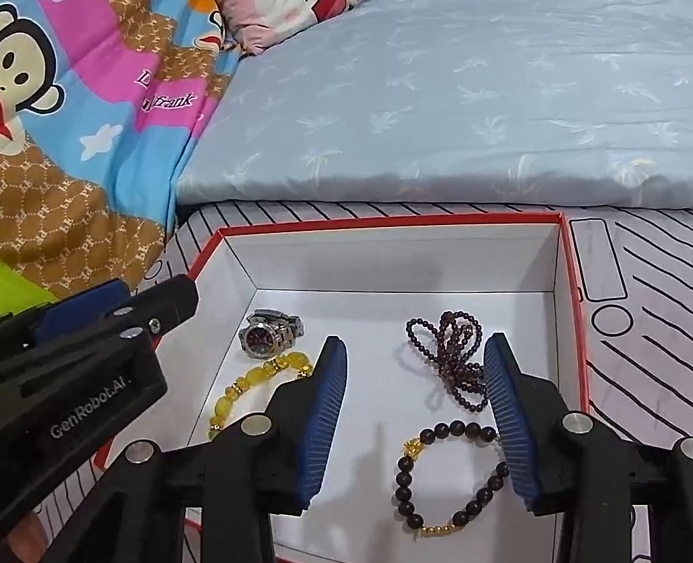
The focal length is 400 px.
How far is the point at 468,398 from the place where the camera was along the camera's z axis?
20.7 centimetres

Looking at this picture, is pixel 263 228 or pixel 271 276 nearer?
pixel 263 228

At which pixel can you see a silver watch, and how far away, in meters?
[269,332], 0.265 meters

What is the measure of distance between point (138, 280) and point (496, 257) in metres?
0.366

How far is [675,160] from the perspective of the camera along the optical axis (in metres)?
0.225

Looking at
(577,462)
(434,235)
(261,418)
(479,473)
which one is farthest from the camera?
(434,235)

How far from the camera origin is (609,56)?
36.5 cm

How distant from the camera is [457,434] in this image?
19.4 centimetres

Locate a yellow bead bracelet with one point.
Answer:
(256, 378)

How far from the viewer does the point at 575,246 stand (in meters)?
0.249

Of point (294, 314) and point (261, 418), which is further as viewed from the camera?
point (294, 314)

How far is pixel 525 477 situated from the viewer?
0.229ft

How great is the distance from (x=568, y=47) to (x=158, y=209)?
1.792 feet

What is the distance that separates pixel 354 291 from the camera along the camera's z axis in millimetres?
285

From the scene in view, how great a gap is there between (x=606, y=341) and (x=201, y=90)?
0.584m

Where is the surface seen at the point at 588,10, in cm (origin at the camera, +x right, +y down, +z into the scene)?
(41.6, -48.7, 50.7)

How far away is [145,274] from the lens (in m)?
0.388

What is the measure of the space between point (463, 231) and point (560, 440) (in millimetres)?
162

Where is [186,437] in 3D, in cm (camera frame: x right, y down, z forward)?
(-10.9, 10.4, 24.2)
